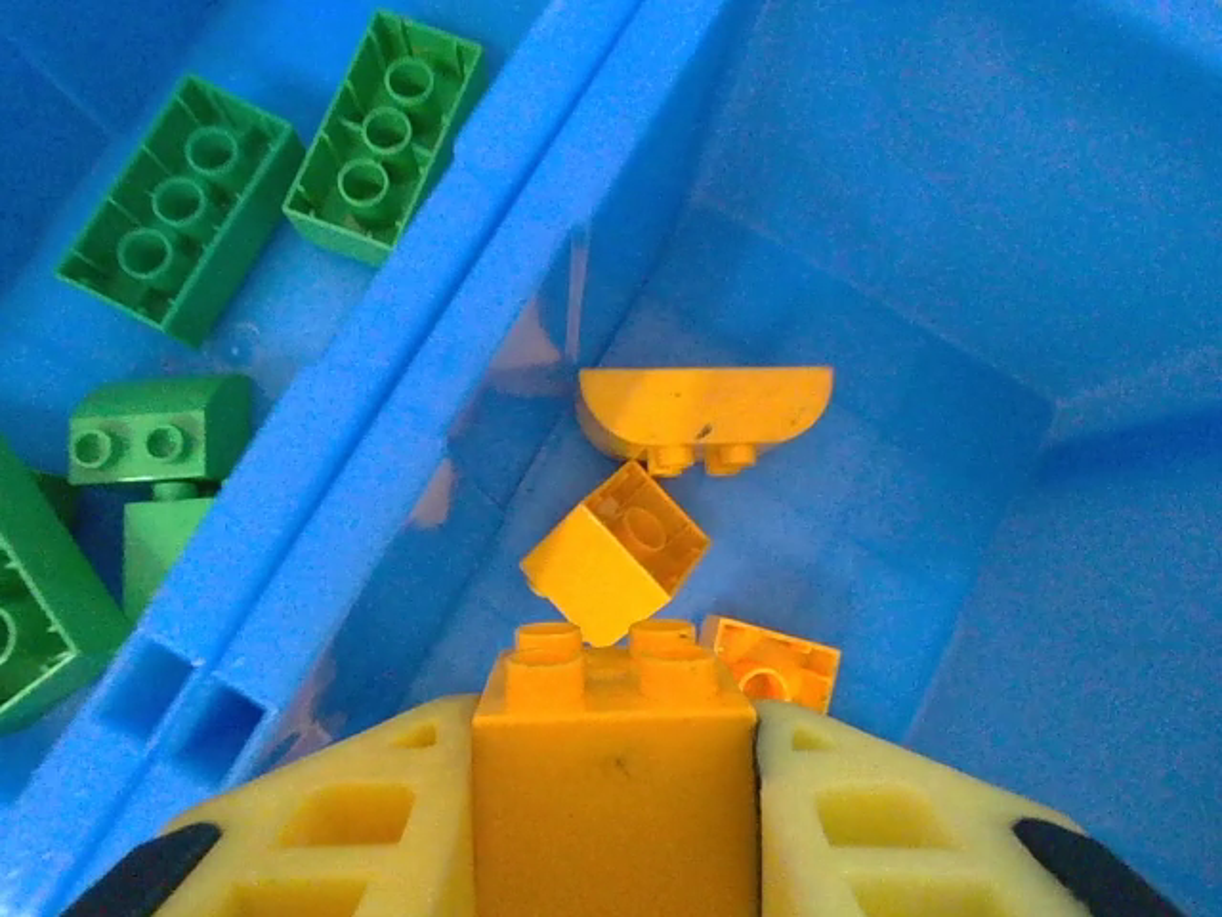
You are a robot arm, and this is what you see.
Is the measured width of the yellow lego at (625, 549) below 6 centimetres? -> Yes.
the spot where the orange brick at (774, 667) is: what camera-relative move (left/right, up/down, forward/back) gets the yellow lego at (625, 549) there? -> 3.8 centimetres right, 3.2 centimetres down, 1.1 centimetres forward.
